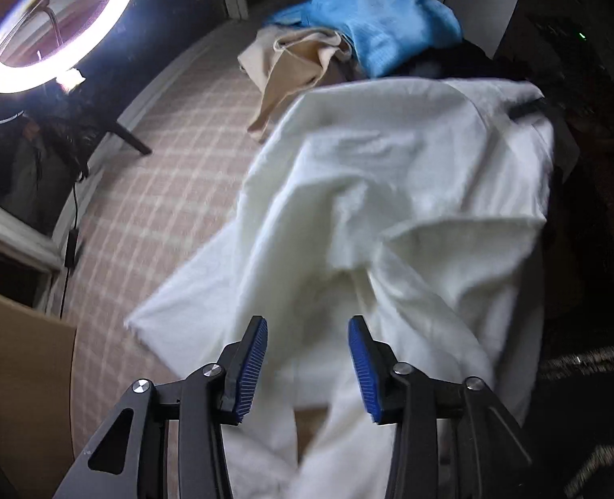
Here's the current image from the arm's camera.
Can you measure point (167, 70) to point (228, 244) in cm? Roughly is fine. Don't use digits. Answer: Fifty-two centimetres.
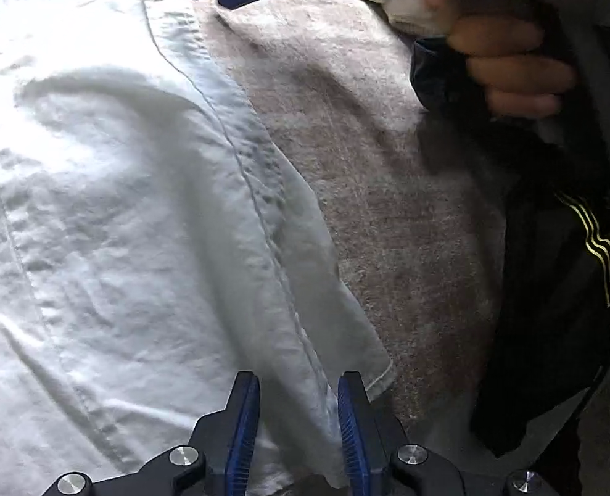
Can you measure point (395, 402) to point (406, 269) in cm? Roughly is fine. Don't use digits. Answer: Six centimetres.
